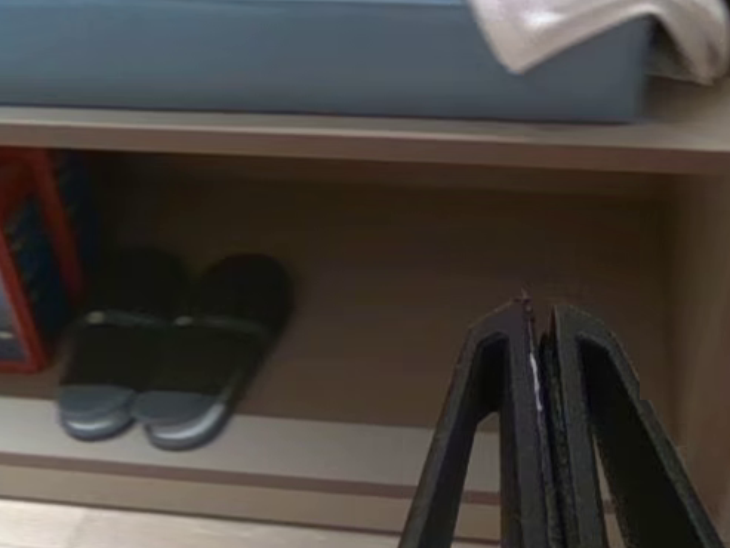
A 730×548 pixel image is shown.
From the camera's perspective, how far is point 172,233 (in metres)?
1.202

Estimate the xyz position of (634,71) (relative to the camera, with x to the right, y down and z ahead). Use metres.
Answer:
(0.175, -0.130, 0.623)

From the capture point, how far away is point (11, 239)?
0.956 m

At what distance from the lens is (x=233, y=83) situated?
0.681 metres

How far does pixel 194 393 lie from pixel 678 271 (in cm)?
49.0

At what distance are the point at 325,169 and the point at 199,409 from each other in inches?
16.96

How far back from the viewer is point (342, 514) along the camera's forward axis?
0.904 metres

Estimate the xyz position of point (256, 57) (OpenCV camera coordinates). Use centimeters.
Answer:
(-6.9, -14.3, 66.7)

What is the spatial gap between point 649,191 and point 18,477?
0.769 m

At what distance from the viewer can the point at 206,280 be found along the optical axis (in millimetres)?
1074

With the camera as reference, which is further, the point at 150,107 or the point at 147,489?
the point at 147,489

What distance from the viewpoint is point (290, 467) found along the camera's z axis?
896 millimetres

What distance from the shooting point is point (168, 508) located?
949 mm

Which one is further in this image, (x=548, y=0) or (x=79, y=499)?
(x=79, y=499)

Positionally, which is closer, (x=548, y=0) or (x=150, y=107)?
(x=548, y=0)

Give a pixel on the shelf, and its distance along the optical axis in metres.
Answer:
(345, 445), 0.914 metres

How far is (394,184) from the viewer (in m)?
1.241

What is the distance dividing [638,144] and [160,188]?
0.783 meters
